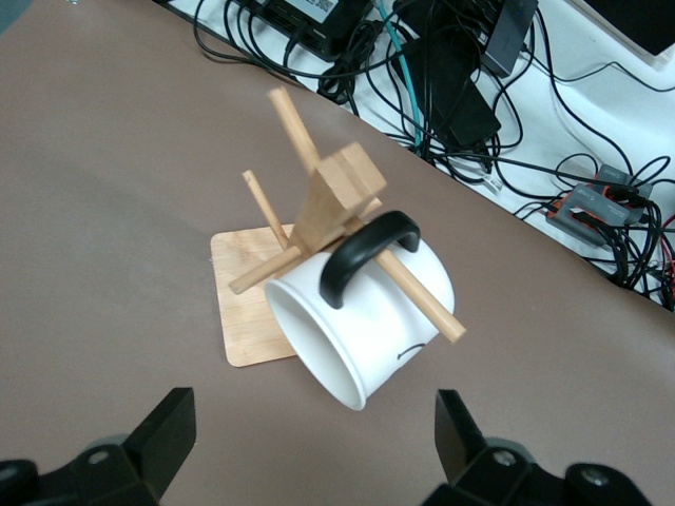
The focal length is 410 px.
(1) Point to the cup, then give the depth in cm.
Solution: column 364, row 316, 22 cm
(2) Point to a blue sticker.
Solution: not in frame
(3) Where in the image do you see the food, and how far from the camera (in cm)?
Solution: no food visible
